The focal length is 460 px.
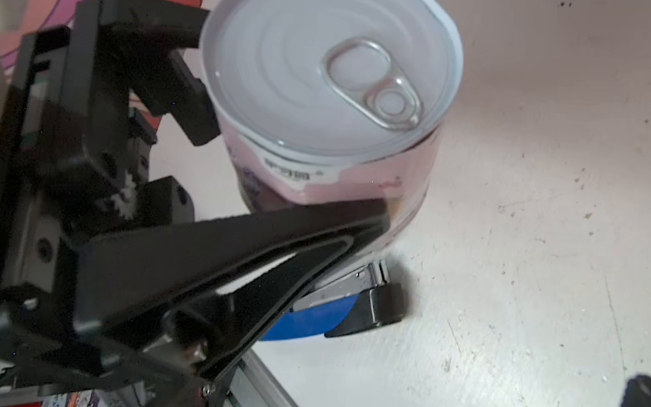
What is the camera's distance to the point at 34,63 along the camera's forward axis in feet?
0.532

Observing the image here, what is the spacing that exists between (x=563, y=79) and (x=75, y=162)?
25.5cm

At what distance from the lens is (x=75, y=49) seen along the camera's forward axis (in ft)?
0.527

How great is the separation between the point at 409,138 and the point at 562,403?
20.6 centimetres

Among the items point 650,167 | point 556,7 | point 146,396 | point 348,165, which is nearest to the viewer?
point 348,165

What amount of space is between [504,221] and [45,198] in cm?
23.7

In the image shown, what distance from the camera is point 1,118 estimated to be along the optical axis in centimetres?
15.3

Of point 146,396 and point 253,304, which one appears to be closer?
point 253,304

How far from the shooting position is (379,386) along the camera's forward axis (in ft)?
1.135

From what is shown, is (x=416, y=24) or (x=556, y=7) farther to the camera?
(x=556, y=7)

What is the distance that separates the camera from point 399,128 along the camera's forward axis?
121 millimetres

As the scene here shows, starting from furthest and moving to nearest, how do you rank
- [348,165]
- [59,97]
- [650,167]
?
[650,167] → [59,97] → [348,165]

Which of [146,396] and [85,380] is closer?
[85,380]

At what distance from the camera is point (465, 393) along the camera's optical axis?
29.4cm

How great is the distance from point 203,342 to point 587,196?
0.692 ft

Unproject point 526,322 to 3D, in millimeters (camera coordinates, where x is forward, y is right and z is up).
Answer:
(268, 120, -66)

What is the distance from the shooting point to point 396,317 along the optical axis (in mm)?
324

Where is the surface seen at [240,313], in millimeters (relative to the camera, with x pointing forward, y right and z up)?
(162, -25, -32)

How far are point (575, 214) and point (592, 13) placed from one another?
11.9cm

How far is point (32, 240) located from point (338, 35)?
0.312ft

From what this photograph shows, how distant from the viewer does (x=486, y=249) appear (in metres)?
0.293

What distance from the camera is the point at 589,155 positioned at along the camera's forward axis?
24.8 centimetres

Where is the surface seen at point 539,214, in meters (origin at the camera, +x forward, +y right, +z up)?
(0.267, 0.131, -0.007)
